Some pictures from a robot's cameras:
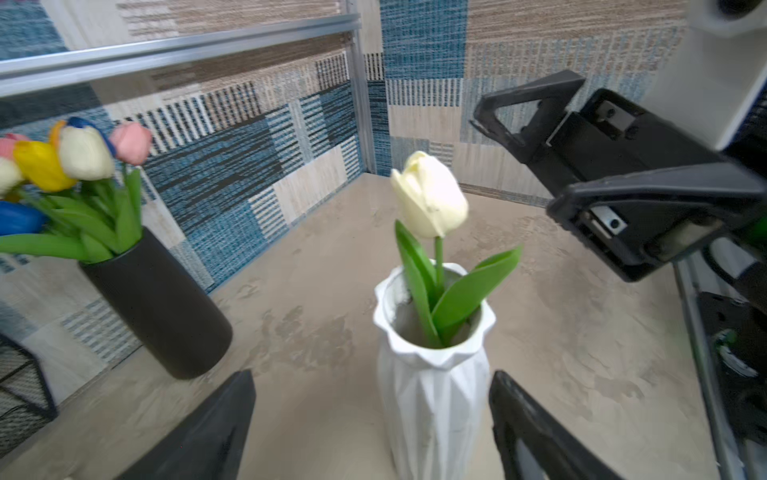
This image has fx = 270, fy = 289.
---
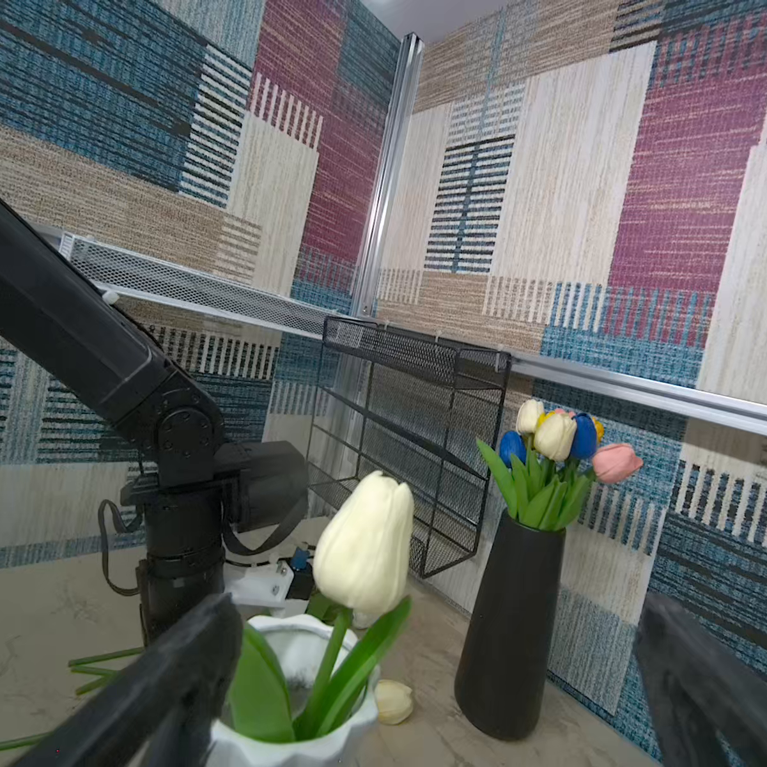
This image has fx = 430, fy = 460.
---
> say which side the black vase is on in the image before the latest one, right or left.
left
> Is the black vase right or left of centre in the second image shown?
right
